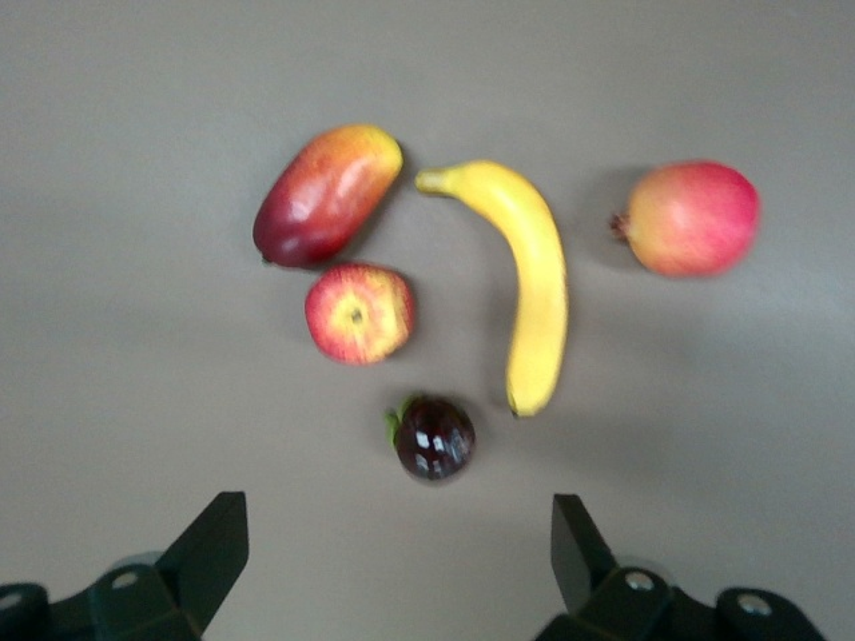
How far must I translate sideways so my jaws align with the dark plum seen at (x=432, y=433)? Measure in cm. right: 1.0 cm
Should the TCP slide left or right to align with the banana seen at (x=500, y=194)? right
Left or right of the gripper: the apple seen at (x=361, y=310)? left
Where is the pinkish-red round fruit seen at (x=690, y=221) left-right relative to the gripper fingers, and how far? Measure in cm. right: 16.5 cm
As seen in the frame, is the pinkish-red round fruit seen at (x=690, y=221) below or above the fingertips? above
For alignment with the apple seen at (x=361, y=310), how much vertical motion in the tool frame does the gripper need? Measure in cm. up: 5.7 cm
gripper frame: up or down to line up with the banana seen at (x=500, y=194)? up
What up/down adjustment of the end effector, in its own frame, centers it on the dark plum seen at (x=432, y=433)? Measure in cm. down: 3.0 cm
